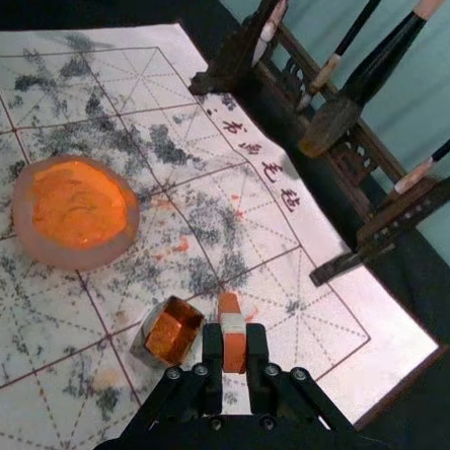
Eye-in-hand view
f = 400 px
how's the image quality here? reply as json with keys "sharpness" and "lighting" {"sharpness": "a bit soft", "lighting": "adequate"}
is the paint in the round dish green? no, it's orange
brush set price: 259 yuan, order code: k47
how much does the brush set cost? 259 yuan
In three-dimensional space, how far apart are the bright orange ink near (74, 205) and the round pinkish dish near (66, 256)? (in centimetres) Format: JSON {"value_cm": 4.4}
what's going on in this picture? a black gripper is over a stained white mat with a grid on it, near a round dish of orange paint, a small shiny container and a dark rack of hanging brushes.
